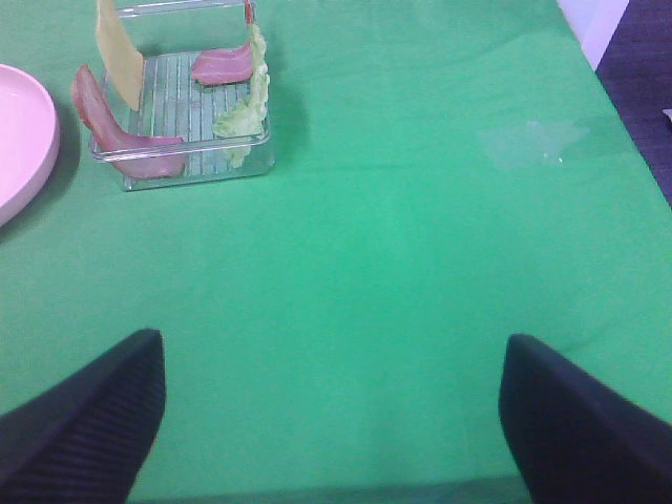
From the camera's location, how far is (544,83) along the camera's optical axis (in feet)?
1.60

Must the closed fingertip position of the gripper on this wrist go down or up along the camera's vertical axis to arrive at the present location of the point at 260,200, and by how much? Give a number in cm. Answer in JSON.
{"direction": "up", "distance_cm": 5.7}

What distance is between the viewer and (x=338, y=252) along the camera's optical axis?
1.267 feet

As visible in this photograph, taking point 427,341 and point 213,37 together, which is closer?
point 427,341

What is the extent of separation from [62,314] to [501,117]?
1.249 feet

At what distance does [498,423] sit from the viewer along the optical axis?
317mm

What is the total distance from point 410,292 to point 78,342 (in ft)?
0.74

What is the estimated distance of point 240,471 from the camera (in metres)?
0.30

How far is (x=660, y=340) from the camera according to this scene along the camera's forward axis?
0.34 metres

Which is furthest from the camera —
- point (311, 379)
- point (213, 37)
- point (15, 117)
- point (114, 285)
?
point (213, 37)

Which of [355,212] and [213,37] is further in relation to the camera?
[213,37]

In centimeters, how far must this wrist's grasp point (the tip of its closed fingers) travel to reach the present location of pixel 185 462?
23.0

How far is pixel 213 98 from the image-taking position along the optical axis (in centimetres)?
48.2

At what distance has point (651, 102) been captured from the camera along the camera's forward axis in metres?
1.51

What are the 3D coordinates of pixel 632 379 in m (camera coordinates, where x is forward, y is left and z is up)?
(0.331, -0.185, -0.092)

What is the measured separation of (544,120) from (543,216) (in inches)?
4.19

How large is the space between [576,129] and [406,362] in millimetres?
262

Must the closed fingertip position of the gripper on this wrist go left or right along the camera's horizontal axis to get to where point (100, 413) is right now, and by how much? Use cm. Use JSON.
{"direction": "left", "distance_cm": 4.0}

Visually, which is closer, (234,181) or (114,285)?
(114,285)

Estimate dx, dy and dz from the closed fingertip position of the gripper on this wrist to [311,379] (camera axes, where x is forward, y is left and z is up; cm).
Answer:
(21.3, 1.6, -6.2)

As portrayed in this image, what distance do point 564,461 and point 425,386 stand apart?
9.53 inches

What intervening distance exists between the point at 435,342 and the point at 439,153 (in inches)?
6.64

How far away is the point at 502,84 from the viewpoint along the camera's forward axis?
487 millimetres

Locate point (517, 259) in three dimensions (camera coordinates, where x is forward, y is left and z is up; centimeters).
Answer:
(38.1, -13.1, -2.0)

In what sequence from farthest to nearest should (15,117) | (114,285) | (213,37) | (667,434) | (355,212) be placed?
1. (213,37)
2. (15,117)
3. (355,212)
4. (114,285)
5. (667,434)

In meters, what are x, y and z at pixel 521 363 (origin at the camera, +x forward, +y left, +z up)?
(0.110, -0.039, -0.027)

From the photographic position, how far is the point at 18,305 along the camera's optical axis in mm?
366
